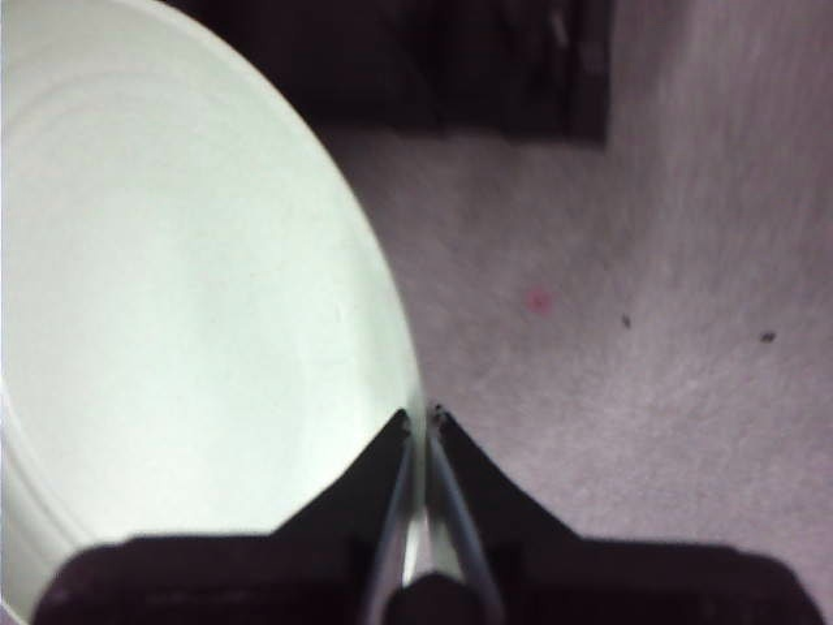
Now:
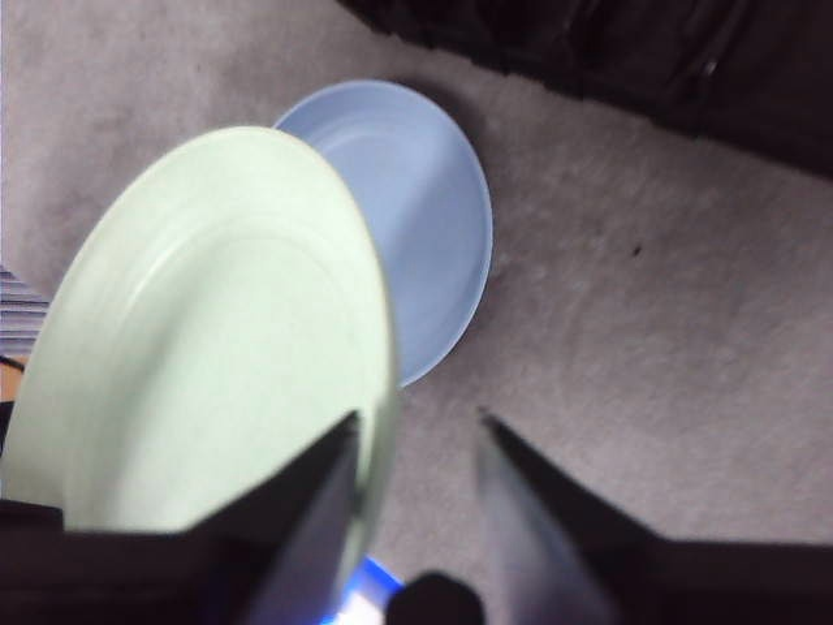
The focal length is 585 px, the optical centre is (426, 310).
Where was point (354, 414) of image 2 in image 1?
moved
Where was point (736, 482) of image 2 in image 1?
hidden
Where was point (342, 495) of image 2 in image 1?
on the gripper
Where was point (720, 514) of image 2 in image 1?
hidden
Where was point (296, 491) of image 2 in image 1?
on the gripper
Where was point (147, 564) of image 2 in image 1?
on the gripper
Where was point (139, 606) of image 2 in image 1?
on the gripper
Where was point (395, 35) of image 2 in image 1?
out of view
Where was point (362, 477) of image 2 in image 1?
on the gripper
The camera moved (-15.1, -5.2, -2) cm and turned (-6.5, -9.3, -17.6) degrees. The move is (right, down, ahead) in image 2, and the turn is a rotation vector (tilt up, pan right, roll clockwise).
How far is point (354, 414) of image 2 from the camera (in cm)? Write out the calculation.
In image 1: it moved, so can't triangulate
Depth ≈ 12.0 cm
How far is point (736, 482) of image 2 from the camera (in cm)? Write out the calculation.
In image 1: hidden, so can't triangulate
Depth ≈ 30.6 cm
